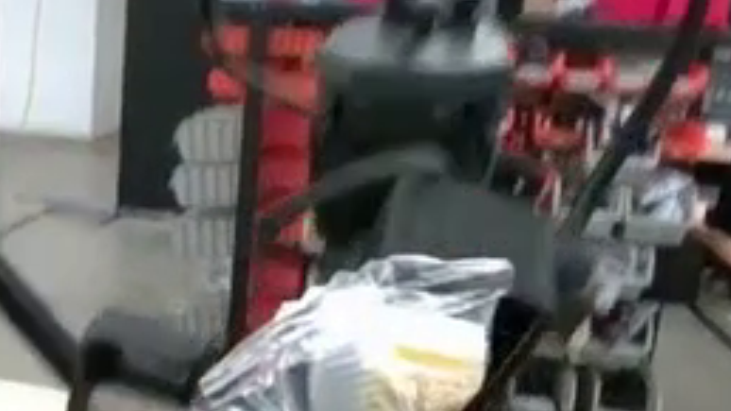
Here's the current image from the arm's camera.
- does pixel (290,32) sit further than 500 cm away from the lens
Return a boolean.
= False
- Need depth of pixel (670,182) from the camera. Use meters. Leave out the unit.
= 2.122
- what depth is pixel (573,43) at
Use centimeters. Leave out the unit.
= 211.2
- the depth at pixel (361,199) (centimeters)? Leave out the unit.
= 29.4
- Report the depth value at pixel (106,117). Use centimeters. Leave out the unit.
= 497.4
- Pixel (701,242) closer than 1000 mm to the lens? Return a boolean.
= False
